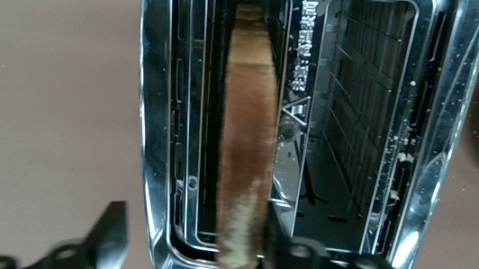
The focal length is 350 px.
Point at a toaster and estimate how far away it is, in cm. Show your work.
Pixel: (158, 89)
Edge pixels: (140, 80), (474, 80)
Apparent size = 474 − 140 = 334 px
Physical size ≈ 15.0 cm
Distance from the camera = focal length × physical size / apparent size = 350 × 15.0 / 334 = 15.7 cm
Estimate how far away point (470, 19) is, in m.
0.141
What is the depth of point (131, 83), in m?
0.368
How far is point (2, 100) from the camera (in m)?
0.395
